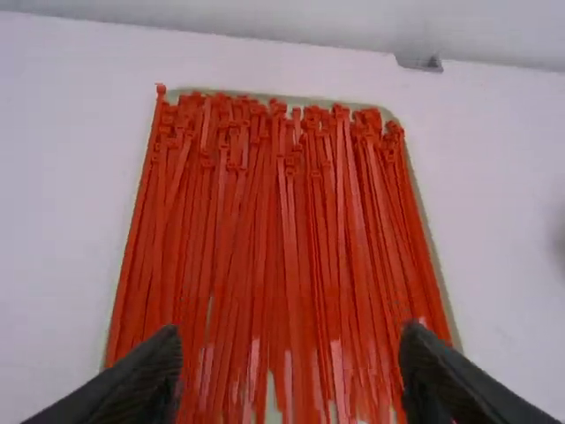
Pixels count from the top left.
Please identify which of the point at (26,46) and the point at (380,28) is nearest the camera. The point at (26,46)
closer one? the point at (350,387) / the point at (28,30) The point at (350,387)
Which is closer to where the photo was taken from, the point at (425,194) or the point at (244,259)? The point at (244,259)
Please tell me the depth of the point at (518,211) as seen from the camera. 36 cm
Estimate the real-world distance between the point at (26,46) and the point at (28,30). 3 cm
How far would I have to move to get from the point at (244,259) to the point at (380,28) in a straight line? 38 cm
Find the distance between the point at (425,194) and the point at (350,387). 21 cm
